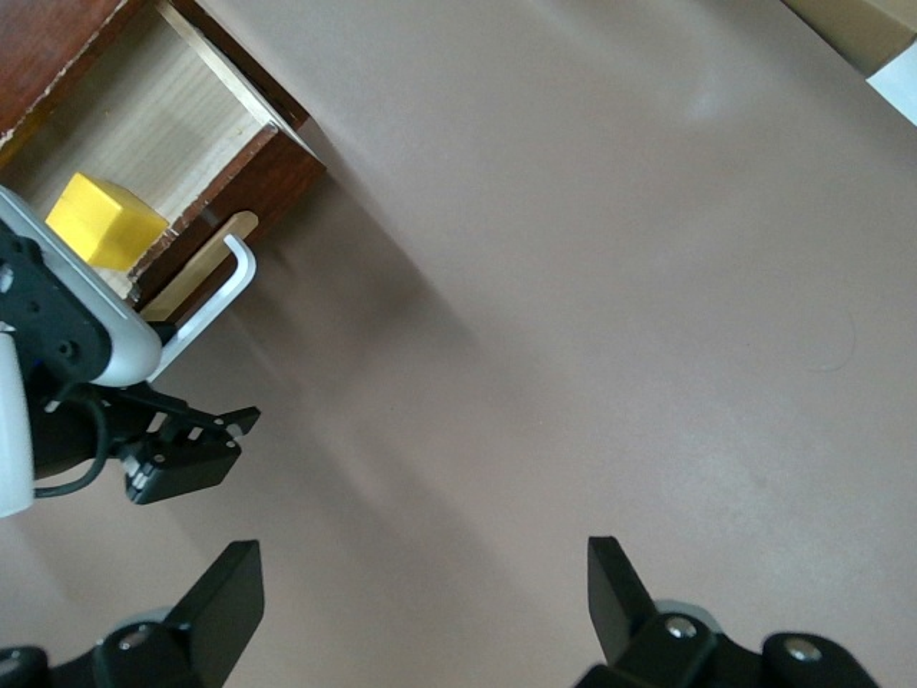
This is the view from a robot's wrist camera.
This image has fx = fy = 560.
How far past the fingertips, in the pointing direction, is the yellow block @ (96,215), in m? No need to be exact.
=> It's 0.24 m.
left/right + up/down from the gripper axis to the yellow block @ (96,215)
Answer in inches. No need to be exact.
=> Move the gripper 10 in left and 5 in up.
